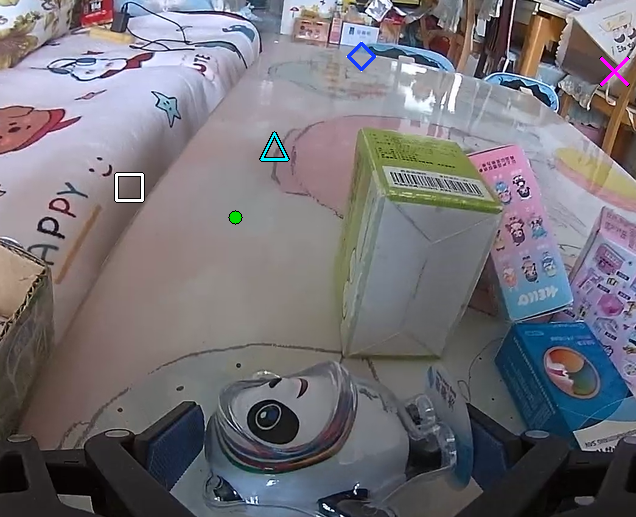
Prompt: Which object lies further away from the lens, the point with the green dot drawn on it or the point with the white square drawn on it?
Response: The point with the white square drawn on it is more distant.

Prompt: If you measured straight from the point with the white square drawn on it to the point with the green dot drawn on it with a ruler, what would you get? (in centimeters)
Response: It's about 30.8 cm.

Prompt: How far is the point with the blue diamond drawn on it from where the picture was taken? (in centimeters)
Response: The depth is 75.3 cm.

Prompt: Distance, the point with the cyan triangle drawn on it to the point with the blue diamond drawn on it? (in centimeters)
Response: It comes to 49.1 cm.

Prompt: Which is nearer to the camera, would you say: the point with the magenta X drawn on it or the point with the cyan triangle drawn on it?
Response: It's the point with the cyan triangle drawn on it.

